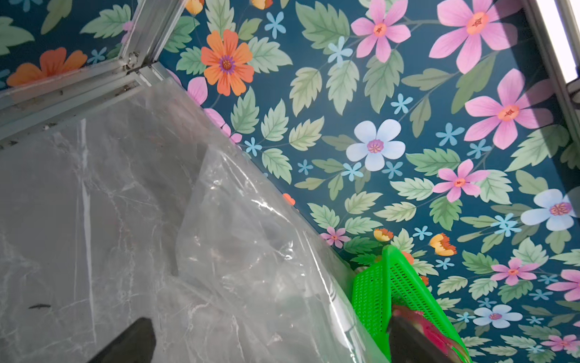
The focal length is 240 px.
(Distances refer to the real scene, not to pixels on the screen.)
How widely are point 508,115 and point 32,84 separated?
57.7 centimetres

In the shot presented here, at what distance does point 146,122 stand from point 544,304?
2.664ft

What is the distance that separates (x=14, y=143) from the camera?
0.650 ft

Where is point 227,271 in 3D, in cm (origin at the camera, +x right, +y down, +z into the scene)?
(-8.1, 10.7, 29.8)

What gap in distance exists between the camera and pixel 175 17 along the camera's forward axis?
356 millimetres

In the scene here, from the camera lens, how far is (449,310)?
1.952ft

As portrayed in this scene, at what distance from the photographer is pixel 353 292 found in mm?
484

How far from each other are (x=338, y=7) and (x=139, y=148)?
0.984ft

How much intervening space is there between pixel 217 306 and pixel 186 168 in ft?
0.563

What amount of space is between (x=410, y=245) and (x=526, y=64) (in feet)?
1.069

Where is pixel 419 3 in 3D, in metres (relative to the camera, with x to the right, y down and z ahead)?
(0.152, -0.196, 0.304)

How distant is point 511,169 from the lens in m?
0.391

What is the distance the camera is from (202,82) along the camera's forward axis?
405 mm

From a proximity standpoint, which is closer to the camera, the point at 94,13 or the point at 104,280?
the point at 104,280

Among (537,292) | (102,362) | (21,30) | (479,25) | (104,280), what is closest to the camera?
(102,362)

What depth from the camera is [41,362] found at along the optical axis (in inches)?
6.01

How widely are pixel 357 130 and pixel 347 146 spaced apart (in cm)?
3.1

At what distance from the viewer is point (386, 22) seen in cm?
32.0

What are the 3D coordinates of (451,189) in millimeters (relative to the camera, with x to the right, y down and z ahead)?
(273, 14, 429)

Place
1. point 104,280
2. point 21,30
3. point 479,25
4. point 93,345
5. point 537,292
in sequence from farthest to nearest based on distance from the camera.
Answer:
point 537,292, point 479,25, point 21,30, point 104,280, point 93,345

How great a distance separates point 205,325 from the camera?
0.248 meters

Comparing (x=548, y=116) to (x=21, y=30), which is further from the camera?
(x=548, y=116)

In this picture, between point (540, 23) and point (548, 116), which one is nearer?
point (540, 23)
